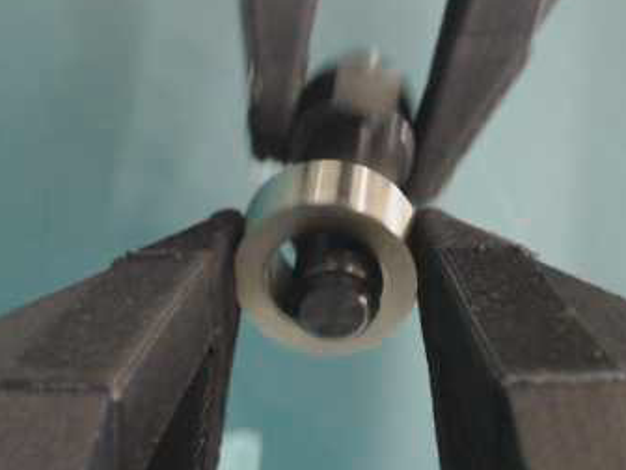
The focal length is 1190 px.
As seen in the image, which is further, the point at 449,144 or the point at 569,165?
the point at 569,165

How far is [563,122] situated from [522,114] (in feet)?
0.041

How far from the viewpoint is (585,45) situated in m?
0.355

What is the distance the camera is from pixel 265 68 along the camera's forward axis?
0.609 feet

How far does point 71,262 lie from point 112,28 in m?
0.076

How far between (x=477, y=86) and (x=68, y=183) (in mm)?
138

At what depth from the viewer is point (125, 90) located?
0.314 meters

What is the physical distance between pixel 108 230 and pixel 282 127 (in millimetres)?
109

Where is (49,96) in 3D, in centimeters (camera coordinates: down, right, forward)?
(-3.6, -6.8, 30.9)

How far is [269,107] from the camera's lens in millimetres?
188

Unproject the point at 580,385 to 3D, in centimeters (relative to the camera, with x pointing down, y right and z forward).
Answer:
(1.0, 1.9, 8.3)

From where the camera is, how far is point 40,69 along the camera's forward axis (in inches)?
12.33

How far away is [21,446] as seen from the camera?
7.8 cm

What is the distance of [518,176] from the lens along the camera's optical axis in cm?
32.1

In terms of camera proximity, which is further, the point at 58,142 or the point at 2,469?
the point at 58,142

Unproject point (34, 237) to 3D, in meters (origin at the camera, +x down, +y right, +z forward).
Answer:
(0.001, -0.066, 0.283)

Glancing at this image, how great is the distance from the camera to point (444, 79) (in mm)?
187

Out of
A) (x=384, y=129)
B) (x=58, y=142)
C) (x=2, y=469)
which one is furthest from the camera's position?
(x=58, y=142)

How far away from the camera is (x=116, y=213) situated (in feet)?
0.954

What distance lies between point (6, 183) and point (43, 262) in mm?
24

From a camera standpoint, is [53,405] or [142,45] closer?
[53,405]

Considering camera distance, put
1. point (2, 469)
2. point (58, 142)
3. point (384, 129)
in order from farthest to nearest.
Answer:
point (58, 142)
point (384, 129)
point (2, 469)
